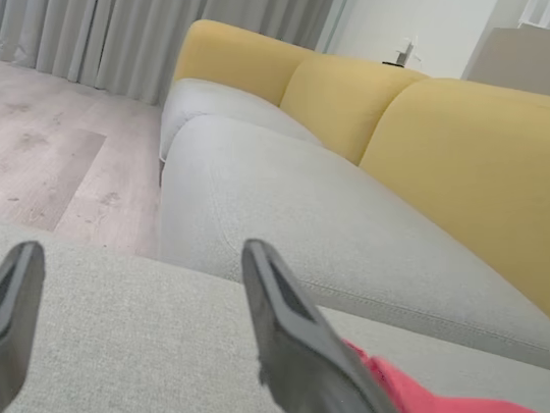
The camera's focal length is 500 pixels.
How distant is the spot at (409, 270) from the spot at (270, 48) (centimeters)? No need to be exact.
229
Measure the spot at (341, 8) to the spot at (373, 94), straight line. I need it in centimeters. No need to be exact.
186
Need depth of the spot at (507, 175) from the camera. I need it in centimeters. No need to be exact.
113
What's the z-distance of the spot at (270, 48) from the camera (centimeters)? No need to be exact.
283
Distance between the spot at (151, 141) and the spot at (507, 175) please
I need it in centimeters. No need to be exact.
180
